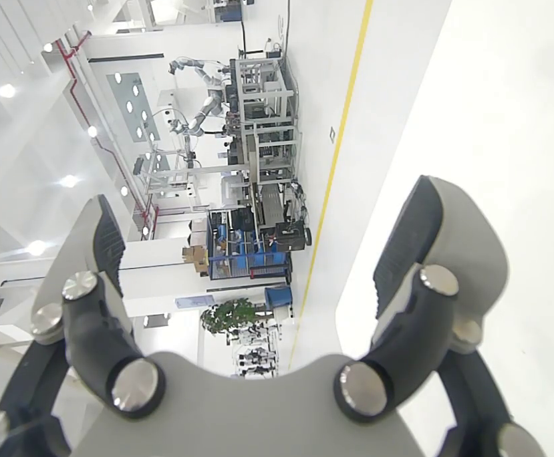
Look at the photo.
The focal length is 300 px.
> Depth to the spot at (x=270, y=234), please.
~480.6 centimetres.
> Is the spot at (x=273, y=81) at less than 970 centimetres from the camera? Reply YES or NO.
YES.
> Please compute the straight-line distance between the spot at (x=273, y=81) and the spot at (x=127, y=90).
~331.7 centimetres.
